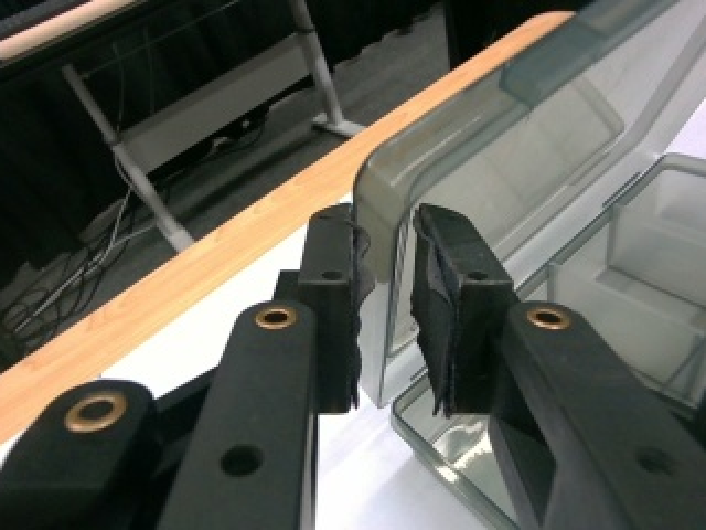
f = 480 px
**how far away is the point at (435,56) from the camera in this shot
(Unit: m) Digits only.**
2.21

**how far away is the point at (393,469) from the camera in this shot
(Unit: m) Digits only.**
0.21

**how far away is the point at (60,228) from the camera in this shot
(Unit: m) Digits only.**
1.77

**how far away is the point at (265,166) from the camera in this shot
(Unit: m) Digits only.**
1.87

